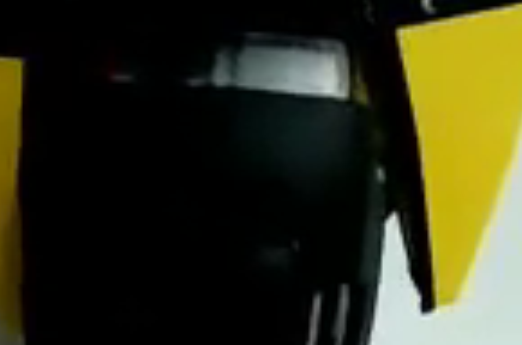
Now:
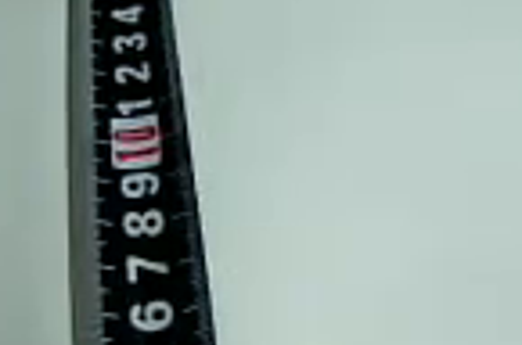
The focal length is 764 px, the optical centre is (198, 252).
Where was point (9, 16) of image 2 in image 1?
out of view
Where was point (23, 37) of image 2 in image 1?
out of view
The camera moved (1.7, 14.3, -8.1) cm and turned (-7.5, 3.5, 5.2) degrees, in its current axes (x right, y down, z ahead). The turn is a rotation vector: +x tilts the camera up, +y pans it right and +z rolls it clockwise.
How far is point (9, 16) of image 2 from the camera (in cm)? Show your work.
Same point in image 1: out of view, so can't triangulate
Depth ≈ 19.7 cm
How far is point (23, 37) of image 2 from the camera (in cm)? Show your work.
Same point in image 1: out of view, so can't triangulate
Depth ≈ 19.3 cm
